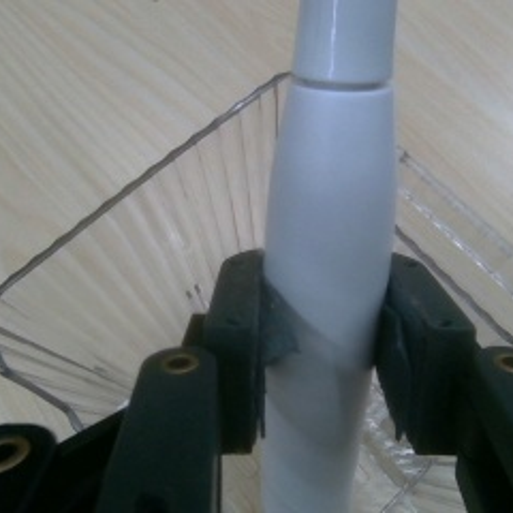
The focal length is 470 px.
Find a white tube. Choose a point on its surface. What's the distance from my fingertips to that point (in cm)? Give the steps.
Where the fingertips would meet: at (311, 292), depth ~ 11.2 cm
White tube: at (330, 216), depth ~ 8.0 cm
Ahead = object depth - fingertip depth = 8.0 - 11.2 = -3.2 cm
Right of the fingertips ~ 0.1 cm
Down from the fingertips ~ -1.5 cm
Straight-line distance = sqrt(ahead**2 + right**2 + down**2) = sqrt((-3.2)**2 + 0.1**2 + (-1.5)**2) = 3.5 cm
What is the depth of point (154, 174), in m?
0.231
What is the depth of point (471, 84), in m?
0.259
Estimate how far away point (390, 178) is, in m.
0.082
